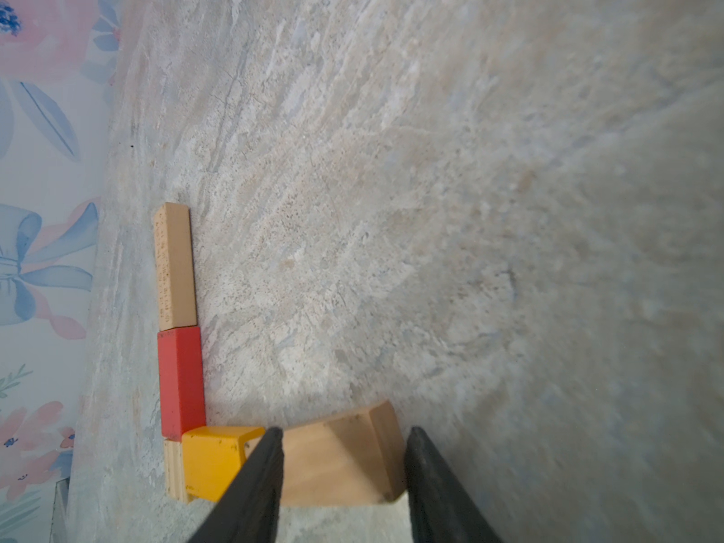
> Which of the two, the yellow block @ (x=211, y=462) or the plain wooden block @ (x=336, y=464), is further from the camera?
the yellow block
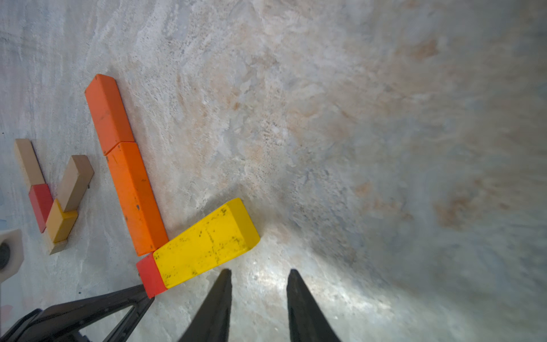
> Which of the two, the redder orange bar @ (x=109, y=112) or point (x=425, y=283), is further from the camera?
the redder orange bar @ (x=109, y=112)
